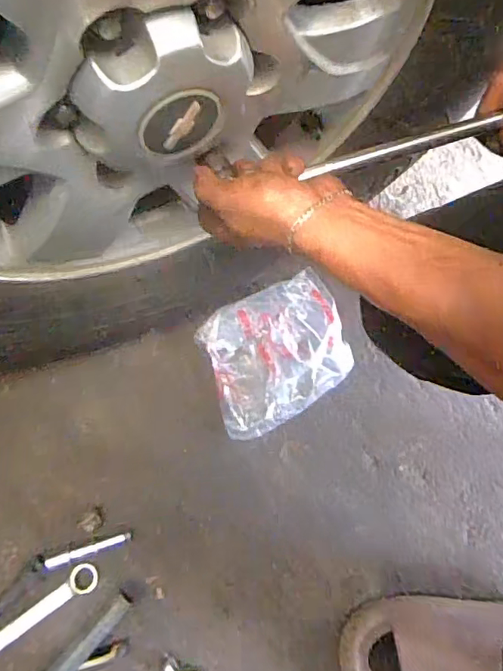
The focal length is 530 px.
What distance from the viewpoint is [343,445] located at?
648mm

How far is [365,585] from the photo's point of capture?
1.994 feet

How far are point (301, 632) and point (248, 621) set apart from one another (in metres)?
0.06

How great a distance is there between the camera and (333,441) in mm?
649

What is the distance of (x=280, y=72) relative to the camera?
1.248 feet

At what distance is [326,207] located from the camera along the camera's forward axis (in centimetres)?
34.4

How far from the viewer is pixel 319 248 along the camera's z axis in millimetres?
334

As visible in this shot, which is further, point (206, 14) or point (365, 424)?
point (365, 424)

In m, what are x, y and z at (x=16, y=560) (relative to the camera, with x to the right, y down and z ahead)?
(-0.254, 0.233, 0.602)

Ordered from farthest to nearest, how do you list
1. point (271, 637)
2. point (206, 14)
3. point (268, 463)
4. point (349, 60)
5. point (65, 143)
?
1. point (268, 463)
2. point (271, 637)
3. point (349, 60)
4. point (65, 143)
5. point (206, 14)

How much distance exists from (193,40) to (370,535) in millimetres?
542

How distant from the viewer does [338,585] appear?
1.995 ft

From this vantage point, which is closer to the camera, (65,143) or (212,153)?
(65,143)

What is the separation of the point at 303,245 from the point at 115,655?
473mm

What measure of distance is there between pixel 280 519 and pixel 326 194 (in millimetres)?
416

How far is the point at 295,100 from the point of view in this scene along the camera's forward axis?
1.351 ft

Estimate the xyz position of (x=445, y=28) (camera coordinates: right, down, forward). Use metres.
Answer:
(0.157, -0.251, 0.397)

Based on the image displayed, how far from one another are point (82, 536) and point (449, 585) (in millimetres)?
397

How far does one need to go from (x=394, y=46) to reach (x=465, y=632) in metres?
0.56

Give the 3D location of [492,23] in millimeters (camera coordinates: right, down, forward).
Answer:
(192, -251, 392)

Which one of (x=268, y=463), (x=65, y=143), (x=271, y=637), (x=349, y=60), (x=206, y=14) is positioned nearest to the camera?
(x=206, y=14)

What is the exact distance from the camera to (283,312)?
65.4cm

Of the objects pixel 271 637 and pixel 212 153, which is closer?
pixel 212 153
